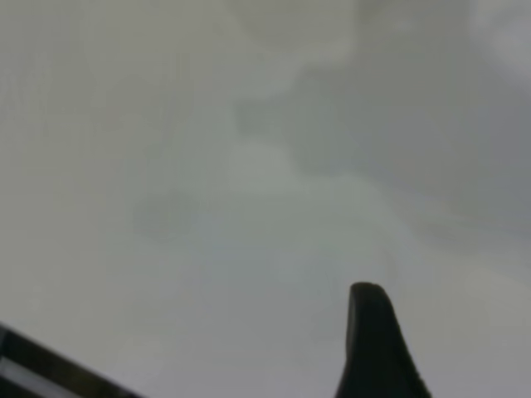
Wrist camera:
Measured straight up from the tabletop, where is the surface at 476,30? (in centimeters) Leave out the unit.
0.0
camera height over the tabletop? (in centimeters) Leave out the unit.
23.8
